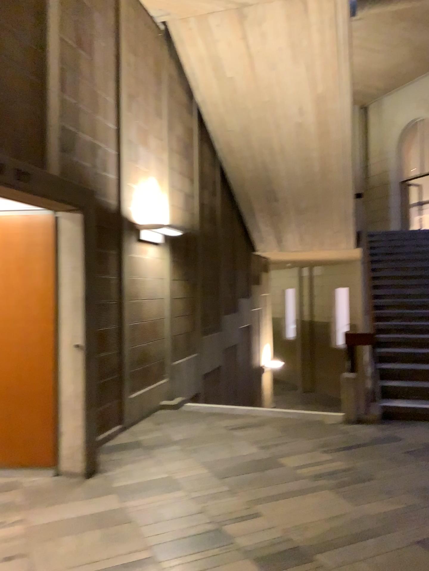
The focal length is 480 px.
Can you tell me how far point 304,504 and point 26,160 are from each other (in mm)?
3170

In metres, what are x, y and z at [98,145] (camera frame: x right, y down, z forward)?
(-1.15, -1.35, 4.78)

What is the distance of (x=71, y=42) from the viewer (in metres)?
4.29

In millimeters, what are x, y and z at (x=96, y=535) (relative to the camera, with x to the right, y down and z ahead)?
(-685, 1495, 2781)

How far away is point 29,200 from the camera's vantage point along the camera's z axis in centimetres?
324

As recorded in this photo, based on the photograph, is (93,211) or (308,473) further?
(93,211)

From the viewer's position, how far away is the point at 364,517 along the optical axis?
2.96 m

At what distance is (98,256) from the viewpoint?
474 cm

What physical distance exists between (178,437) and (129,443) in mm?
482

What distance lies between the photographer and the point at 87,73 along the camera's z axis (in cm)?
457

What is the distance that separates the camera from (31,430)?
3701mm

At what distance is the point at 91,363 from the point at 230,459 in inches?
64.0

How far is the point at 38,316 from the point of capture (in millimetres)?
3717

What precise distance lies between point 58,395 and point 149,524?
1274mm

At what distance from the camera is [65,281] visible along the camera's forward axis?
3684mm

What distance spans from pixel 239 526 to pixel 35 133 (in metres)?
3.19

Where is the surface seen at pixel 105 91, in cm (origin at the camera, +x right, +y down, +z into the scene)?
(-112, -194, 493)

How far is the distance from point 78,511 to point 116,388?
6.30 ft

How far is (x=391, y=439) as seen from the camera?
4477 millimetres
